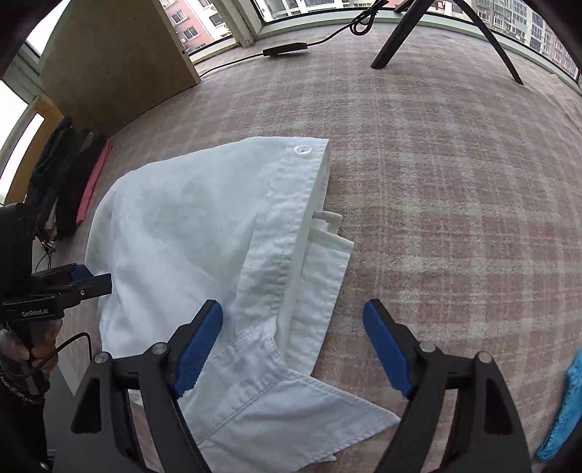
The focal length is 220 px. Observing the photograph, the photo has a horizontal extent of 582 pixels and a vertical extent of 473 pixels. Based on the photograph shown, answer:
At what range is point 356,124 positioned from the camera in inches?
6.09

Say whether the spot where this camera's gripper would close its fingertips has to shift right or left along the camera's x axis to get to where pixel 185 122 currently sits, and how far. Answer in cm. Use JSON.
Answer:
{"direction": "left", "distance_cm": 14.4}

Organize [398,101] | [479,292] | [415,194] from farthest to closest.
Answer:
[398,101] > [415,194] > [479,292]

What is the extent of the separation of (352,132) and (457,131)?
90 mm

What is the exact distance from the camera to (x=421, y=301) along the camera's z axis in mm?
101

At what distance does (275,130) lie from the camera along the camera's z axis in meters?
0.18

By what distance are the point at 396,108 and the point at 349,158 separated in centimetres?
7.2

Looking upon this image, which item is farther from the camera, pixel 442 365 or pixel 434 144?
pixel 434 144

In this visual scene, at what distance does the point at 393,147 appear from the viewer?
13.8cm

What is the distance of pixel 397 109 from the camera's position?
149mm

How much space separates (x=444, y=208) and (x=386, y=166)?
0.05 metres

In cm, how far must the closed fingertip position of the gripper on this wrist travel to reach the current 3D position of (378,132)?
13.6

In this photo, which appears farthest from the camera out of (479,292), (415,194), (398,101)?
(398,101)

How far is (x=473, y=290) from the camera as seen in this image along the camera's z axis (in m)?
0.09

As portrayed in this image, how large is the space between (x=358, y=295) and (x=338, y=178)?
7.6cm

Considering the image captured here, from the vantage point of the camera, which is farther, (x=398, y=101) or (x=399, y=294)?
(x=398, y=101)

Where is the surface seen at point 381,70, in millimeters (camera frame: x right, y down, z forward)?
(97, -185, 175)

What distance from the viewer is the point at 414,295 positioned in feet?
0.34

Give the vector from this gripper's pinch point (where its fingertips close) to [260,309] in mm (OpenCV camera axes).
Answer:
(-17, -1, -17)

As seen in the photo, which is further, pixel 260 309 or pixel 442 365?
pixel 260 309

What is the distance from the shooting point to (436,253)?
4.18 inches

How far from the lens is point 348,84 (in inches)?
6.91

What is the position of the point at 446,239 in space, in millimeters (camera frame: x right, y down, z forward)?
(89, -1, 106)

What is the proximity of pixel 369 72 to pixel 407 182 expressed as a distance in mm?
151

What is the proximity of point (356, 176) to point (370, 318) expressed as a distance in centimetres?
9.0

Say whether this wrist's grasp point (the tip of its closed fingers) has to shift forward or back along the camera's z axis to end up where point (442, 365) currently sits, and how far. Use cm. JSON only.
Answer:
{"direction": "back", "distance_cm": 7.6}

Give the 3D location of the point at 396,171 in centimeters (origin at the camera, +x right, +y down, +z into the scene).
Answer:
(6.9, -4.6, 13.1)
